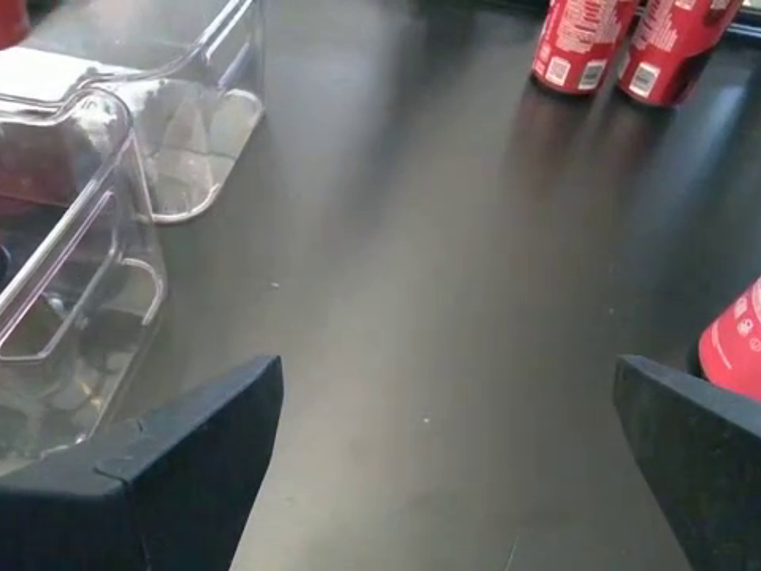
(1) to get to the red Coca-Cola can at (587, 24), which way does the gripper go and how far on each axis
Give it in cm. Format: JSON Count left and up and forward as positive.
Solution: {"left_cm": -12.3, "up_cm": 11.5, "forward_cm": 33.8}
